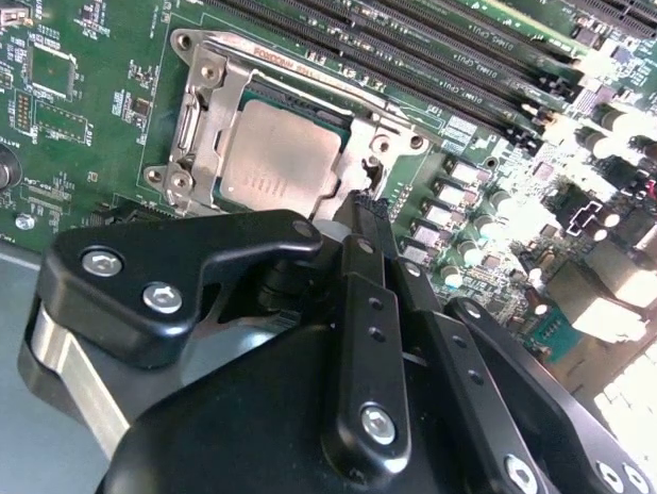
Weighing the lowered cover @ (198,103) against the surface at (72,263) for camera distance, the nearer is the surface at (72,263).
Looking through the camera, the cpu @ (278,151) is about 6.3 in away.
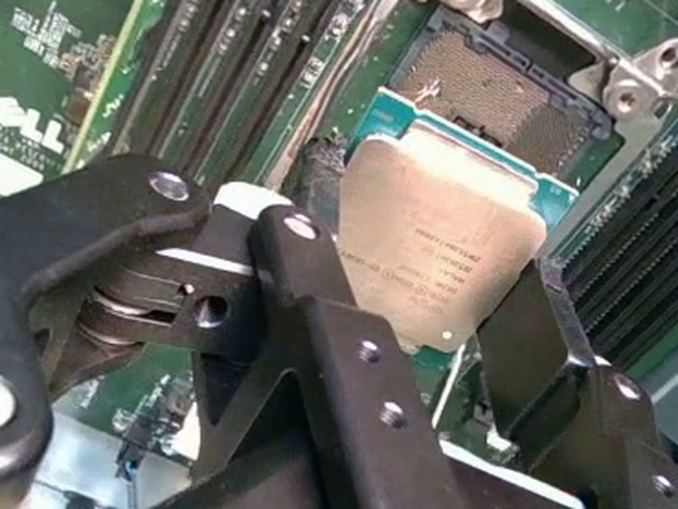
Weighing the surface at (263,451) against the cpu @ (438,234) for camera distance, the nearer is the surface at (263,451).
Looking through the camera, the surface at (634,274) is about 7.7 in away.
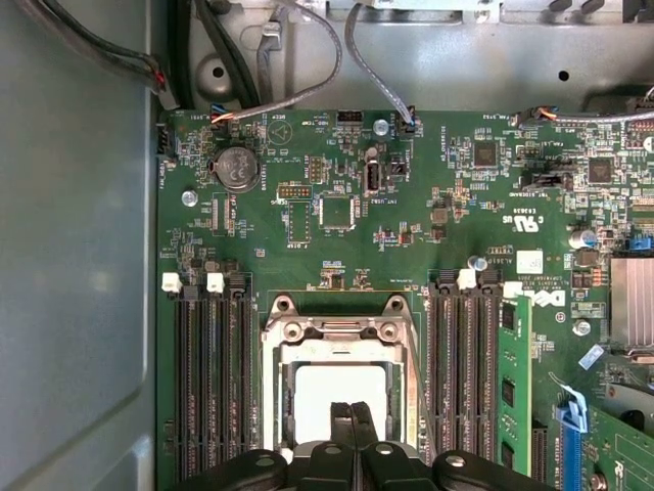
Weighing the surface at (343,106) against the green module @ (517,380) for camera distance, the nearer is the green module @ (517,380).
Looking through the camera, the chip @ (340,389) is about 7.5 in away.
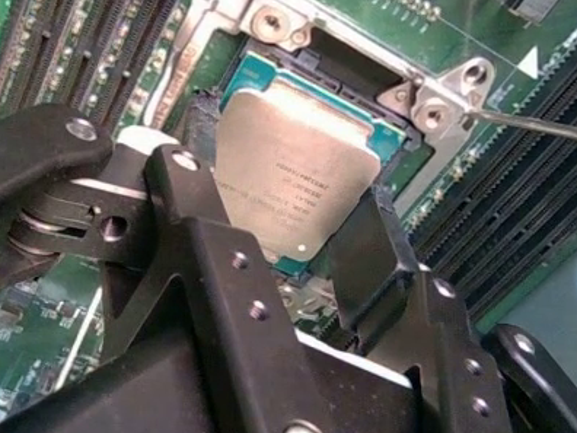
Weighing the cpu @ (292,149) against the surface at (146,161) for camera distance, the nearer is the surface at (146,161).
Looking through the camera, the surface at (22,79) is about 5.3 in away.
